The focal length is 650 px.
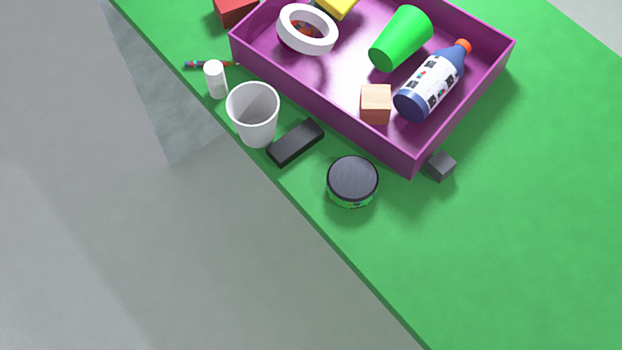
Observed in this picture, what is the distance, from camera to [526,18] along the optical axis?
1.235 metres

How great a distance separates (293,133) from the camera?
1.100 meters

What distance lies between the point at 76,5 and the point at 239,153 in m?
0.855

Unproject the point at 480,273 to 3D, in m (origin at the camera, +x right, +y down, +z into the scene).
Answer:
(0.263, 0.152, 1.008)

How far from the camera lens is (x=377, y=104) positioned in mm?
1088

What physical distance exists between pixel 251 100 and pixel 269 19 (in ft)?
0.665

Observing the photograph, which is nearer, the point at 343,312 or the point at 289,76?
the point at 289,76

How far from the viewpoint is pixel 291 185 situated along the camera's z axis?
3.547 feet

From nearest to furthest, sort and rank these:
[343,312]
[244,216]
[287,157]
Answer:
[287,157] → [343,312] → [244,216]

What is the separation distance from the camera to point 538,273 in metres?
1.006

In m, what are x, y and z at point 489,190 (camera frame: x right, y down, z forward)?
(0.295, 0.026, 1.072)

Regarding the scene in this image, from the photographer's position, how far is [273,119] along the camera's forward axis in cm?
104.0

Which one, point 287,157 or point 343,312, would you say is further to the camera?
point 343,312

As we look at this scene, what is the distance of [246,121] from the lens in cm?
113.1

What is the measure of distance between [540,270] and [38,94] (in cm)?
172.5

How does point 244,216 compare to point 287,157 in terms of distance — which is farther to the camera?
point 244,216

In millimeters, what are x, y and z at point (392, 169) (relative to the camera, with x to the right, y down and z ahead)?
(137, -10, 1091)

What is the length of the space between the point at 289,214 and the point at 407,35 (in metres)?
0.900

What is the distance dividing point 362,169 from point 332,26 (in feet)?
0.881

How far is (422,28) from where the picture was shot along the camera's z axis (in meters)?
1.140

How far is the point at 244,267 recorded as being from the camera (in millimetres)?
1849

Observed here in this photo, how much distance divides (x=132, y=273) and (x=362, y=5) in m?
1.042

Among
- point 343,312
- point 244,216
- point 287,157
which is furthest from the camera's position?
point 244,216
